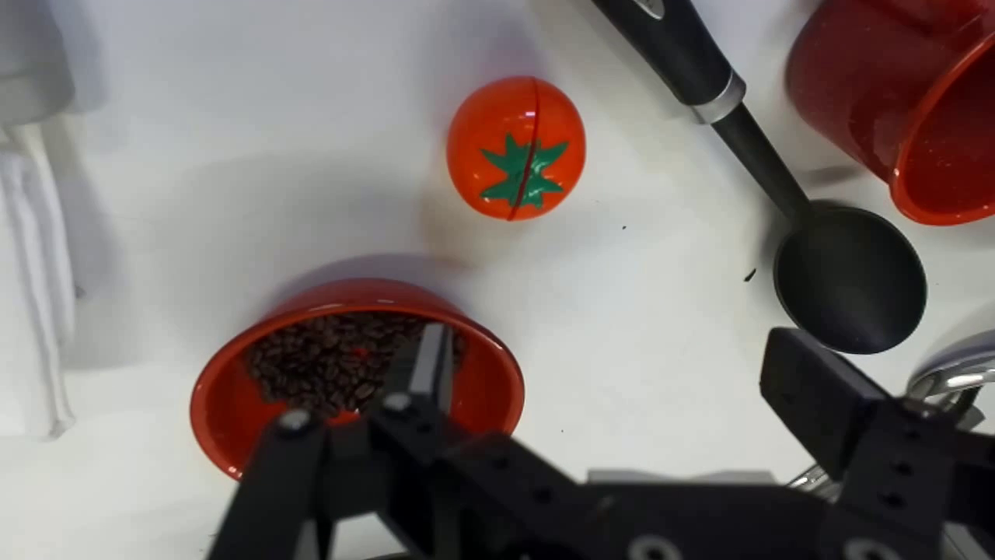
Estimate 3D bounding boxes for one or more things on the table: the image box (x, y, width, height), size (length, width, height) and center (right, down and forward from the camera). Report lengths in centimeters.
1. toy tomato: [447, 76, 138, 144], [5.4, 5.1, 4.5], [0.5, -6.0, 23.8] cm

